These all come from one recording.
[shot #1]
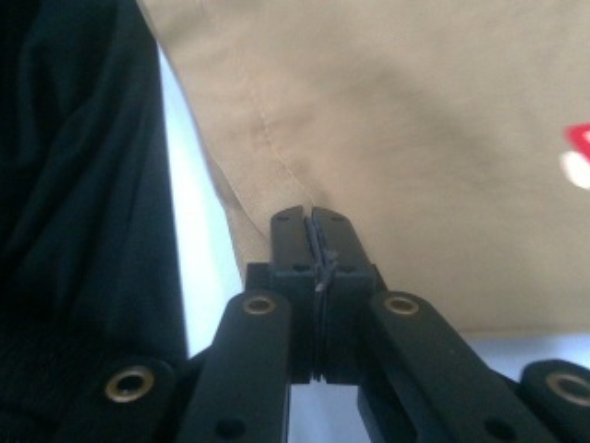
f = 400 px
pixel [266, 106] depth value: 121 mm.
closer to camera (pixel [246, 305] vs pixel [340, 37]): Pixel [246, 305].
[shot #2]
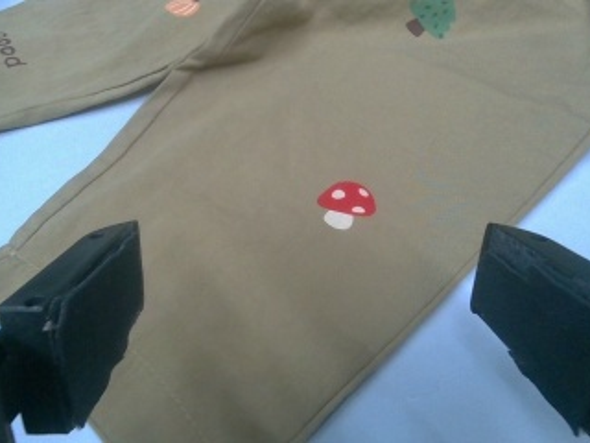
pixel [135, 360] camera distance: 129 mm.
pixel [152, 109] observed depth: 212 mm.
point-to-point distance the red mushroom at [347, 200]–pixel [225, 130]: 74 mm.
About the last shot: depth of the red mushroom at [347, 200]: 171 mm.
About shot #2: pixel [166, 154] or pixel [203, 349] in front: Pixel [203, 349].
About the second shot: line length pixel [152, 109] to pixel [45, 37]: 127 mm.
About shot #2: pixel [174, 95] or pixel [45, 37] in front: Pixel [174, 95].
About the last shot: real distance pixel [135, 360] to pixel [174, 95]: 149 mm.
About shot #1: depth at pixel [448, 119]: 111 mm.
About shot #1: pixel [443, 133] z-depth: 111 mm.
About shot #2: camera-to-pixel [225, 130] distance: 201 mm.
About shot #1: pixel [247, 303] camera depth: 68 mm.
